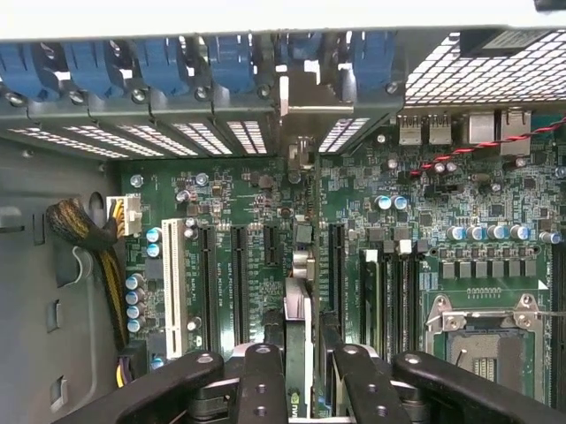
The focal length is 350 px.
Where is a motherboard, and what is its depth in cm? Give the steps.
Pixel: (433, 261)
Edges: (126, 241), (559, 268)
Apparent size = √((559 - 126)² + (268 - 241)²) = 434 px
True size ≈ 27.9 cm
Distance from the camera = focal length · true size / apparent size = 350 · 27.9 / 434 = 22.5 cm
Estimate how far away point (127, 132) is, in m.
0.139
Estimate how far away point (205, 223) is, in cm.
22.2
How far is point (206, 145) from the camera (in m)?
0.177
